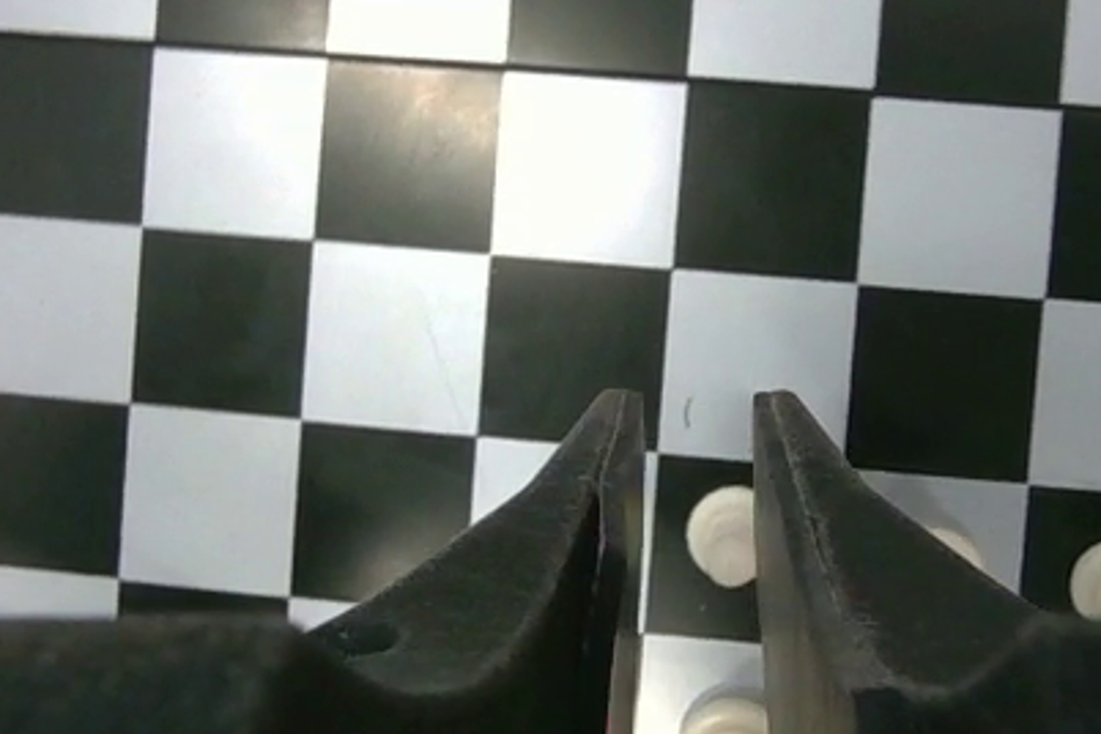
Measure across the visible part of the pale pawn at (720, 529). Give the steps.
Physical size ≈ 1.6 cm
Edge pixels: (720, 488), (720, 584)
Apparent size = 584 - 488 = 96 px
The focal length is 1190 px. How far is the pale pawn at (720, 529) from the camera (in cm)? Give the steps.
Depth = focal length · physical size / apparent size = 1190 · 1.6 / 96 = 19.8 cm
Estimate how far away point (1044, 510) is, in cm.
20.1
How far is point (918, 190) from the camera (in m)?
0.201
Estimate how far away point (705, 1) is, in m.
0.202
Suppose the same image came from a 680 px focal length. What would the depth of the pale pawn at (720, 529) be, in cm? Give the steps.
Depth = focal length · physical size / apparent size = 680 · 1.6 / 96 = 11.3 cm
